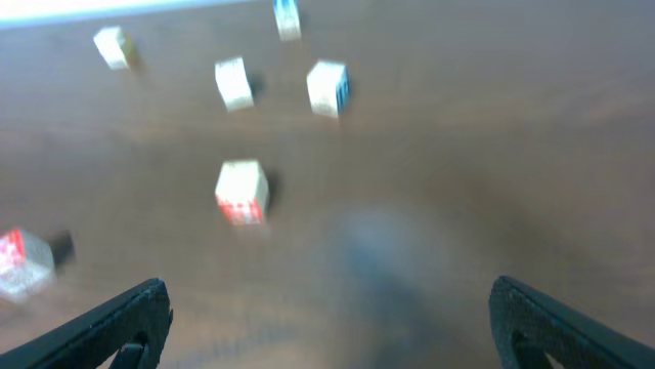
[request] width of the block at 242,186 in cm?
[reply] 4
